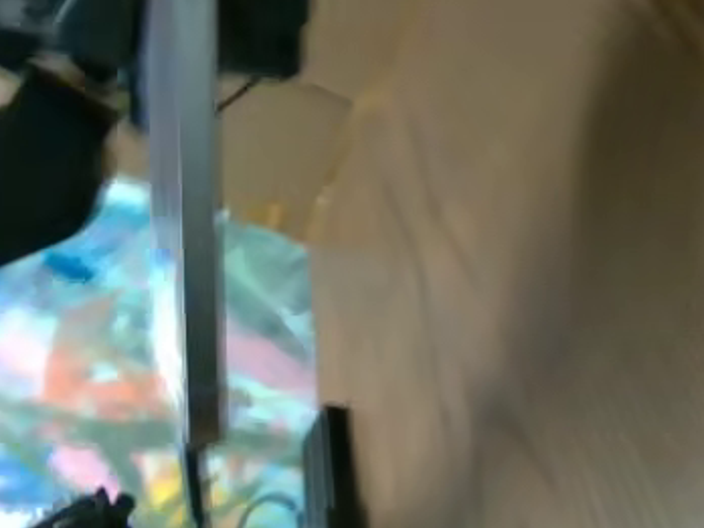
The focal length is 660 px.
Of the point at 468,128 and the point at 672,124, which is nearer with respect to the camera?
the point at 672,124

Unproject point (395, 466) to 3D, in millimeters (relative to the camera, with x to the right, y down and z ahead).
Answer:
(31, 143, 458)

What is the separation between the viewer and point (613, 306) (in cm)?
29.0

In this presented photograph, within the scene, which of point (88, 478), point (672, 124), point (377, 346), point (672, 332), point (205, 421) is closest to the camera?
point (205, 421)

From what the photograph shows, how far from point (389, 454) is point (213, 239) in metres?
0.375

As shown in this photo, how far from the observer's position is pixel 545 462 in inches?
12.07

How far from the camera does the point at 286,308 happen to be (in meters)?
1.005

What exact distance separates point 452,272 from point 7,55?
1.037 ft

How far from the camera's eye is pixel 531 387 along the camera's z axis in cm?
33.5

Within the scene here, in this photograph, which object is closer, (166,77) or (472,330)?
(166,77)

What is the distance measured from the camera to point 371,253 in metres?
0.619

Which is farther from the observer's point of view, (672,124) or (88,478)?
(88,478)

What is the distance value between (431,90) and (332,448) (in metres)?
0.324

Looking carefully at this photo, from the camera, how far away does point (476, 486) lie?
0.358 m

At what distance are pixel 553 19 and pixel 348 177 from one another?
373mm

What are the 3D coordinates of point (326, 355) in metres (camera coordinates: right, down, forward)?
(-0.023, 0.091, 0.661)

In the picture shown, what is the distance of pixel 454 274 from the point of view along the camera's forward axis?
45.2 cm

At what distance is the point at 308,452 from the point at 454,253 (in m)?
0.243

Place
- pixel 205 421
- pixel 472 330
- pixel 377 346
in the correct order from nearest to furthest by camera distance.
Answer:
pixel 205 421, pixel 472 330, pixel 377 346

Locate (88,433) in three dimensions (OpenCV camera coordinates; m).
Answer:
(-0.445, 0.291, 1.171)

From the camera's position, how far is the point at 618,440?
0.870ft

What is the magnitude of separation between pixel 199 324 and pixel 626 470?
204 mm

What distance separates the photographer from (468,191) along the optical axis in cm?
46.6
